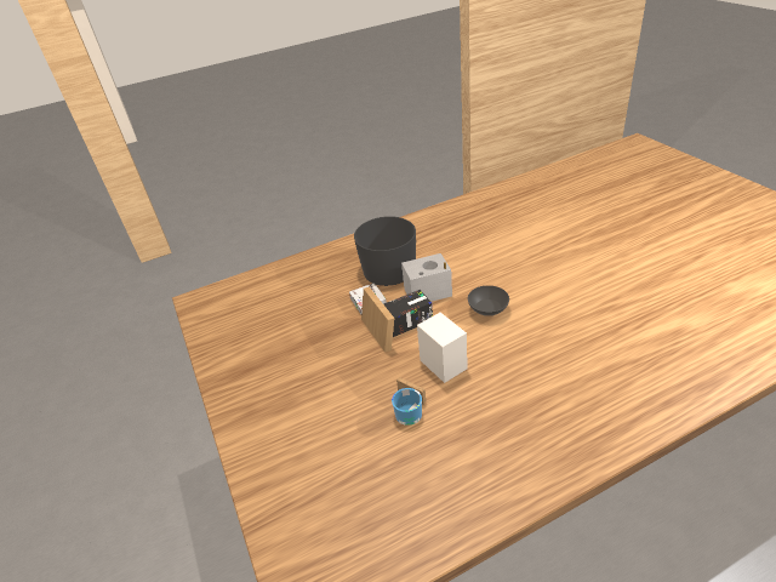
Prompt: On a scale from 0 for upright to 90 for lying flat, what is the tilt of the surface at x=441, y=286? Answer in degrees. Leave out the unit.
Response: 0

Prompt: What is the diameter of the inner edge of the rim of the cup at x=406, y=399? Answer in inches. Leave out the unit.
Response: 2

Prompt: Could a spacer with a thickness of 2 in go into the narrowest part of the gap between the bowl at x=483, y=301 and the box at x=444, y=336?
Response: yes

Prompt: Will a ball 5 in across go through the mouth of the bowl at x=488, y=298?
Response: no

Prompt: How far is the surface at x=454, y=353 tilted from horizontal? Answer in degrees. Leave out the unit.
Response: 90

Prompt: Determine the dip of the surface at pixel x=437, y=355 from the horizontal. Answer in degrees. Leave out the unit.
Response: 90

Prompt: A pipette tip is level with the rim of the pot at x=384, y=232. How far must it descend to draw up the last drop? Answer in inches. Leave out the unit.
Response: 4

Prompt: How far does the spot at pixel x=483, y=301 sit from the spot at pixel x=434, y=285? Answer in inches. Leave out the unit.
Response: 4

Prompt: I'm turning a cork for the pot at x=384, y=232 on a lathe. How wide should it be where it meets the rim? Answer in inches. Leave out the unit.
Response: 5

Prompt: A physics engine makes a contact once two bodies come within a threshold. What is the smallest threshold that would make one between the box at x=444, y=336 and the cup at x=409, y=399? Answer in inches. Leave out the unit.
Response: 3

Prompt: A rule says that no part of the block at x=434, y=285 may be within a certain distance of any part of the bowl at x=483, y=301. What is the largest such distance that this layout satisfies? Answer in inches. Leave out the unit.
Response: 2

